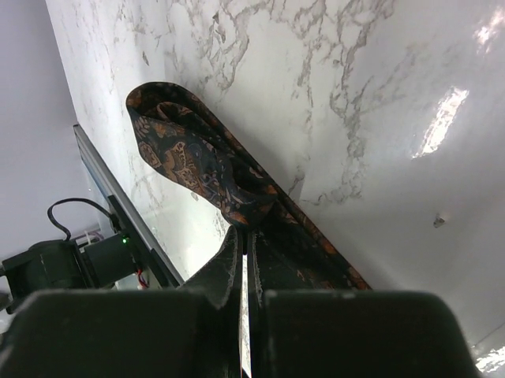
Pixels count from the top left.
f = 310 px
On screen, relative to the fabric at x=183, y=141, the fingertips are lower.
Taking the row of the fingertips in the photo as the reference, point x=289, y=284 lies below it.
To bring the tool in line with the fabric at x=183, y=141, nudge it left.
